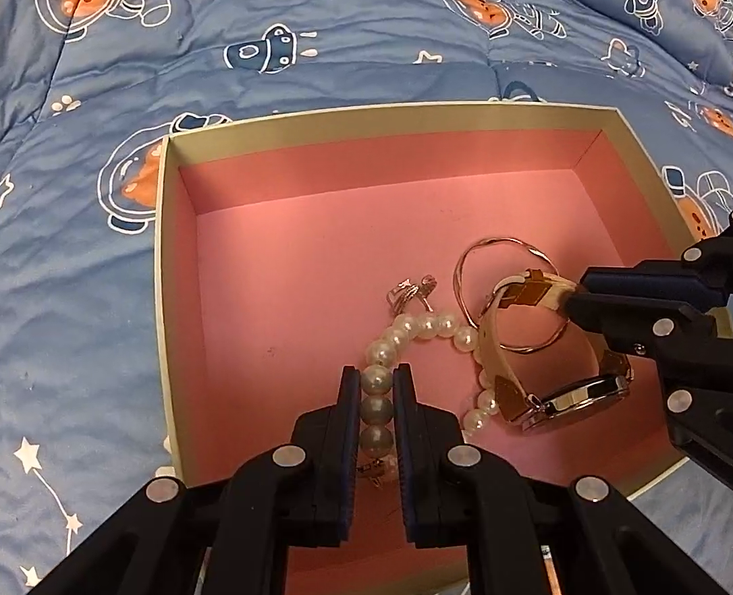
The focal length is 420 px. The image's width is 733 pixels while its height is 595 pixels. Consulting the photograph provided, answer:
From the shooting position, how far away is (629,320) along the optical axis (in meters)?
0.12

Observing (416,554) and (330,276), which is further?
(330,276)

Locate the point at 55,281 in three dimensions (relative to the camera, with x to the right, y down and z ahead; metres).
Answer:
(-0.135, -0.004, 0.142)

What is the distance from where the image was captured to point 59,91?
0.18 meters

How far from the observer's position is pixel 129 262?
5.99 inches

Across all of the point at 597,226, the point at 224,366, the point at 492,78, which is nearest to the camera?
the point at 224,366

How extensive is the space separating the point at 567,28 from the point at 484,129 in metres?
0.24

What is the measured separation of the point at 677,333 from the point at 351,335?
111 mm

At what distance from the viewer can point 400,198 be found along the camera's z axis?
177 millimetres

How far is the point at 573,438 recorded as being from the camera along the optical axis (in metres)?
0.14

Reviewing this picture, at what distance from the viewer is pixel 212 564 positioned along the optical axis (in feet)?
0.16

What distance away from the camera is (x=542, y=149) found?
0.18 metres

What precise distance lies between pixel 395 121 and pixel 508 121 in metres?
0.05

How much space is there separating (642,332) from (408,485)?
0.09 m

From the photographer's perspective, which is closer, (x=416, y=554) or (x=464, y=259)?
(x=416, y=554)

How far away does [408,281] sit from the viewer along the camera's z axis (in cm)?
16.0

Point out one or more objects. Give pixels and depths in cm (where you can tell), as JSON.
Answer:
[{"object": "pearl bracelet", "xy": [423, 328]}, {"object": "open pink box", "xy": [163, 289], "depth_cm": 10.2}, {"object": "bed", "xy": [258, 38], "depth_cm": 22.2}, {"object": "thin metal bangle", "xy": [457, 274]}, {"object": "watch", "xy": [576, 397], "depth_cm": 11.9}]

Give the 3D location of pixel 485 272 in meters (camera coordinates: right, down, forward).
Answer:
(0.050, -0.010, 0.168)
